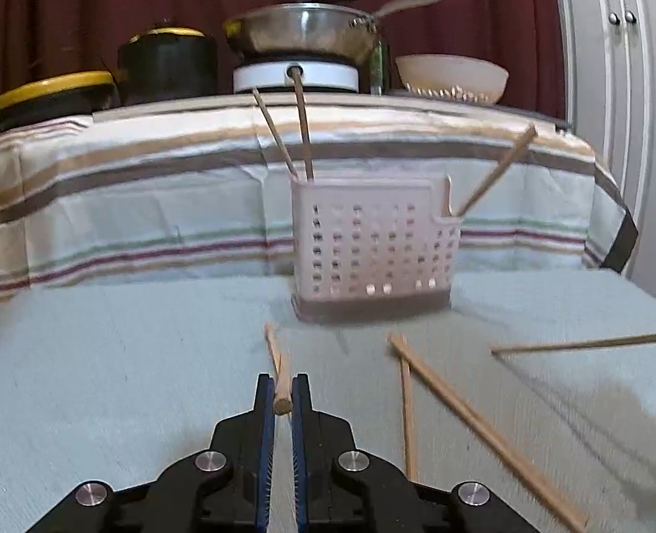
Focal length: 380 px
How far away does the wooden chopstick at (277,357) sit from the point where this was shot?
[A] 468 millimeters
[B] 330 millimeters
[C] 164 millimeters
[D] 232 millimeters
[B] 330 millimeters

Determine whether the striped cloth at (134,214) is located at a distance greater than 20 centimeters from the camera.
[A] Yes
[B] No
[A] Yes

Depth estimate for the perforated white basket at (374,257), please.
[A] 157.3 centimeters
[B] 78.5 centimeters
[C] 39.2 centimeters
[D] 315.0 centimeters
[C] 39.2 centimeters

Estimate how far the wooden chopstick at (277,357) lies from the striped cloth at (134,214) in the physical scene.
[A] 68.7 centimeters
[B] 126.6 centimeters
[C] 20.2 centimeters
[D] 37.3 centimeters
[D] 37.3 centimeters

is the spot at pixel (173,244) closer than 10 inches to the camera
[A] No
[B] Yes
[A] No

